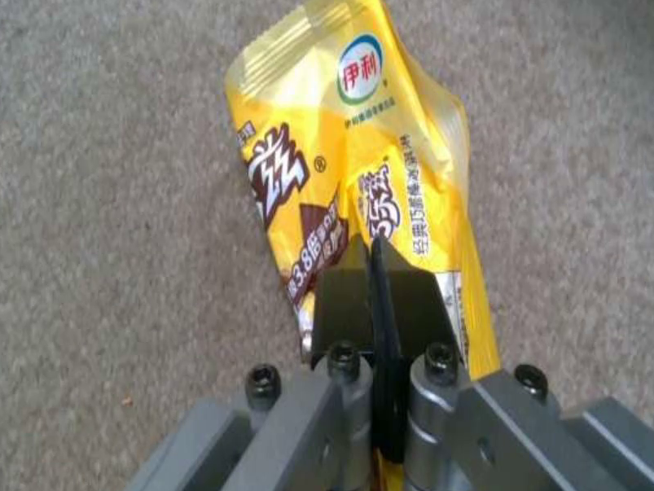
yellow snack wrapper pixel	(335, 167)
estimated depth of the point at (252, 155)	156 millimeters
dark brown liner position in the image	dark brown liner not found
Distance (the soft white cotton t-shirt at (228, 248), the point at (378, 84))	soft white cotton t-shirt not visible
